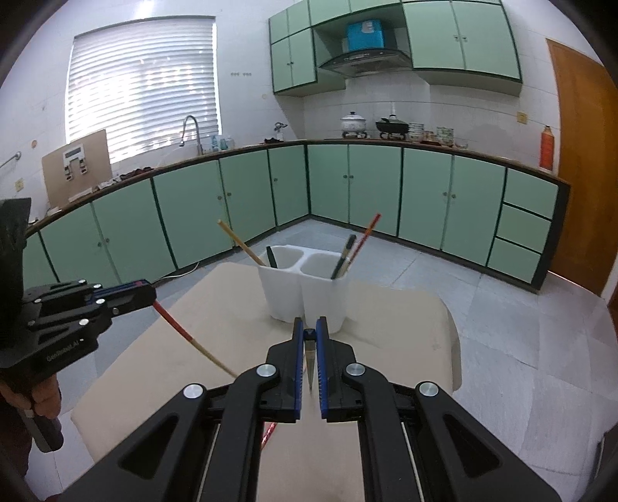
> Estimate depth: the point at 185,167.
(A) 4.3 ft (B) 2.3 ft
A
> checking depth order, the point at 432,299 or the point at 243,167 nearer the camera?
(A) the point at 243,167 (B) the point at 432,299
B
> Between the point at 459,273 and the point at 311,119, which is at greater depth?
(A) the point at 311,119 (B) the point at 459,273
A
